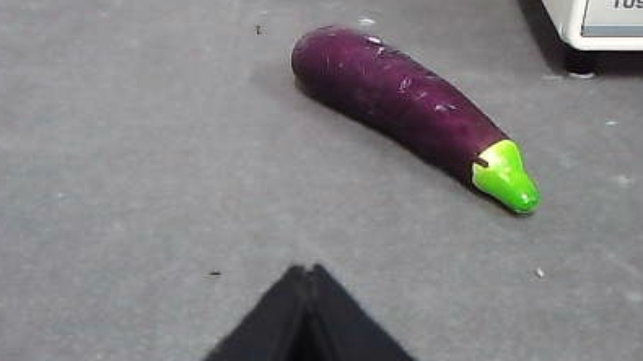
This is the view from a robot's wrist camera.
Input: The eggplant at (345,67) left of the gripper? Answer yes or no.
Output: no
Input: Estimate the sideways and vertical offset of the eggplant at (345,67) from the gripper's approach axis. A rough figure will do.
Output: right by 2 cm / down by 3 cm
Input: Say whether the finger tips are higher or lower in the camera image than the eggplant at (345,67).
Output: lower
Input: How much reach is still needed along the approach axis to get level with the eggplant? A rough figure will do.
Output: approx. 27 cm
